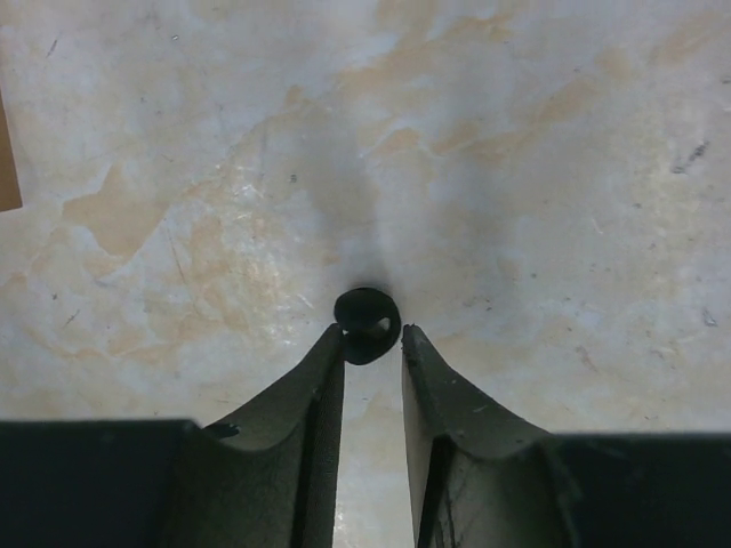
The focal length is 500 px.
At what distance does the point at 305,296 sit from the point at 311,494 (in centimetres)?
10.8

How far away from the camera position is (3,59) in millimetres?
168

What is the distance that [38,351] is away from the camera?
20.4 cm

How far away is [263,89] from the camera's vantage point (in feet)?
0.513

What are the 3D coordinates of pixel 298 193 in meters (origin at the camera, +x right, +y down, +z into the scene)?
(-0.022, -0.027, 0.165)

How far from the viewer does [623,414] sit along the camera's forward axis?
0.553 feet

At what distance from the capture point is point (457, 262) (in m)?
0.163

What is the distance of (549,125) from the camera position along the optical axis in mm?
145

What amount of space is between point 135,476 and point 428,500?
0.204ft

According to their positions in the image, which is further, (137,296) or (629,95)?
(137,296)

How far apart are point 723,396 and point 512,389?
6.9 centimetres

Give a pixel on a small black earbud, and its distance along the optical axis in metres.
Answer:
(367, 324), 0.162 metres

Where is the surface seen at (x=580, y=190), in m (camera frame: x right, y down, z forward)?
(0.066, -0.026, 0.149)

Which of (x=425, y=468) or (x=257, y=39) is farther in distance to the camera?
(x=257, y=39)

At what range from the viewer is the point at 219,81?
158 millimetres

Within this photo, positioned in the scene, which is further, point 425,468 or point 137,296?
point 137,296

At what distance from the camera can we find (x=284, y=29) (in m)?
0.150

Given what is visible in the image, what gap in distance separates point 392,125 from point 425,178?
20 millimetres
